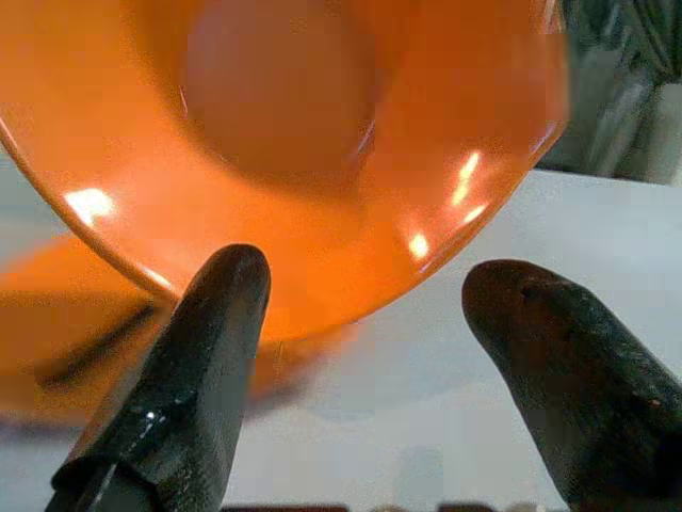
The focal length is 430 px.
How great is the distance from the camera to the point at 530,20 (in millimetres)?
169

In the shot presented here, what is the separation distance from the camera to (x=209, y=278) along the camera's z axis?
8.2 cm

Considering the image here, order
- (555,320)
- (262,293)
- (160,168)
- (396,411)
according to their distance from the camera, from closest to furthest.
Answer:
(555,320)
(262,293)
(160,168)
(396,411)

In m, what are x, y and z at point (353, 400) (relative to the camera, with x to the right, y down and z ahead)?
(0.006, 0.069, 0.201)

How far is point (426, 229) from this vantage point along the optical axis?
183mm

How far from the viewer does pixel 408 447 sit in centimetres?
18.1

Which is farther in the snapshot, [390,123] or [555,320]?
[390,123]

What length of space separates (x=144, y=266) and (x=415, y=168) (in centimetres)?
11.9

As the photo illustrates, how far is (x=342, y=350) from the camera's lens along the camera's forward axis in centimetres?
23.2

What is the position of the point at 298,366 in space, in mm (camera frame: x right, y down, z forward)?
(-21, 57, 217)

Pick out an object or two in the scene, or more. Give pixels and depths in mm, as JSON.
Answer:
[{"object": "bowl", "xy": [321, 140], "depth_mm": 192}]

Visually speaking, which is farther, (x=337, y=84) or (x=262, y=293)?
(x=337, y=84)

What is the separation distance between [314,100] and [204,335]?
5.73 inches

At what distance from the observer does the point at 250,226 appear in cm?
17.6

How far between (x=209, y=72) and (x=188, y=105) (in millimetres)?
16

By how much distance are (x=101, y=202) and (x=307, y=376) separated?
0.12 meters

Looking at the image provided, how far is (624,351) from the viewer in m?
0.06

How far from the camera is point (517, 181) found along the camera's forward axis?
0.582 feet
